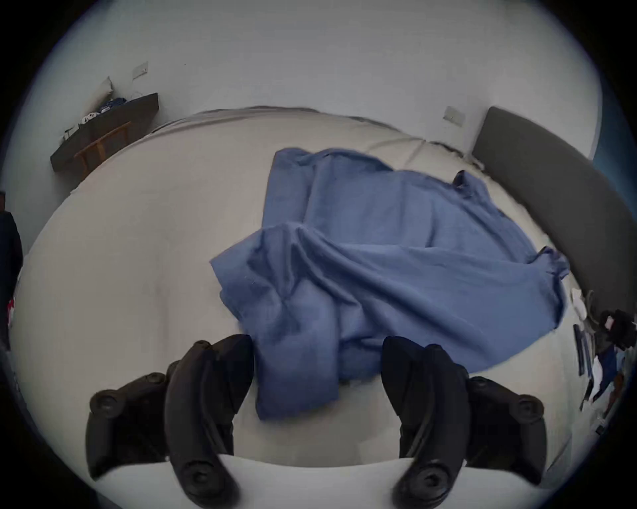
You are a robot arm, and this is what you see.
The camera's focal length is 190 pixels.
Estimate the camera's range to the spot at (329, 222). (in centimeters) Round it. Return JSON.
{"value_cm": 21}

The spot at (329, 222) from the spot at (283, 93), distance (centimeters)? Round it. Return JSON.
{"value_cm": 109}

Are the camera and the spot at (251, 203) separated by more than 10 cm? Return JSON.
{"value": true}

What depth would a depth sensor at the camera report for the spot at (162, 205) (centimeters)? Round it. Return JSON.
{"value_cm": 20}

